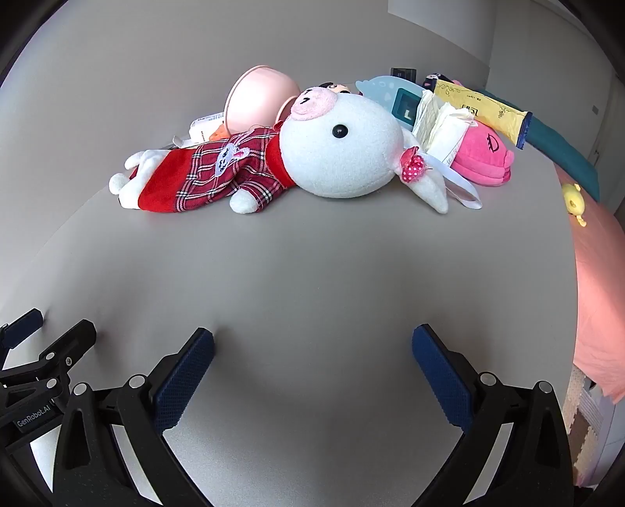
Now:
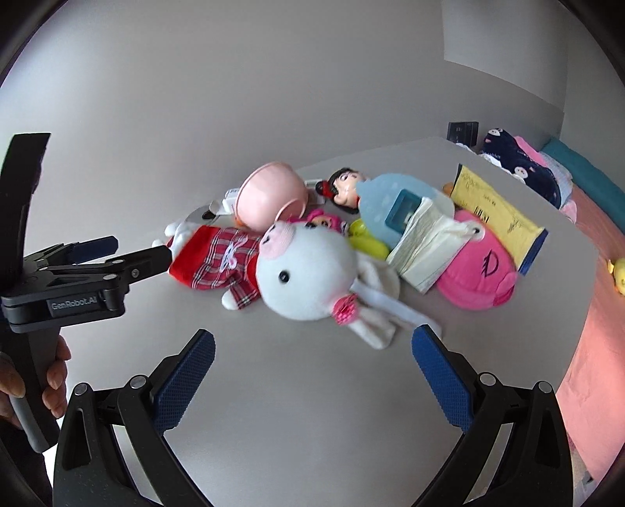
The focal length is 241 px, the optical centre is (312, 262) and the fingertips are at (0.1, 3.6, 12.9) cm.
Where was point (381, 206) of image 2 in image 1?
[384, 101]
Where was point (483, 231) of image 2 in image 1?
[475, 122]
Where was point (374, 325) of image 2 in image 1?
[437, 182]
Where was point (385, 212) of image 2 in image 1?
[389, 105]
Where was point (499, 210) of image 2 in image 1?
[485, 103]
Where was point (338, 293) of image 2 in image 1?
[399, 147]
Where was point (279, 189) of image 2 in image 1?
[277, 87]
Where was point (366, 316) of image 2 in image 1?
[429, 172]
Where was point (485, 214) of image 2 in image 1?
[473, 108]
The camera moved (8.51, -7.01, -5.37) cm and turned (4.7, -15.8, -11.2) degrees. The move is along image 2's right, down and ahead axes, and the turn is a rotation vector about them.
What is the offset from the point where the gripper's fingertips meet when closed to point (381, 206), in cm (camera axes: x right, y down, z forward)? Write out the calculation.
Match in image 1: (384, 101)
Lens distortion: too large to triangulate
Depth by eye: about 23.0 cm
Right of the camera: about 6.9 cm
Down from the camera: about -5.6 cm
Offset = (right, down, depth) - fingertips = (6.9, -5.6, 23.0) - (0.1, 3.6, 12.9) = (6.8, -9.2, 10.1) cm
Between the fingers? no
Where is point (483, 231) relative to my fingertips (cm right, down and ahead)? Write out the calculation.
Match in image 1: (475, 122)
Lens distortion: too large to triangulate
Depth by eye: about 19.3 cm
Right of the camera: about 17.0 cm
Down from the camera: about -3.1 cm
Offset = (right, down, depth) - fingertips = (17.0, -3.1, 19.3) - (0.1, 3.6, 12.9) = (16.9, -6.7, 6.4) cm
Between the fingers? no
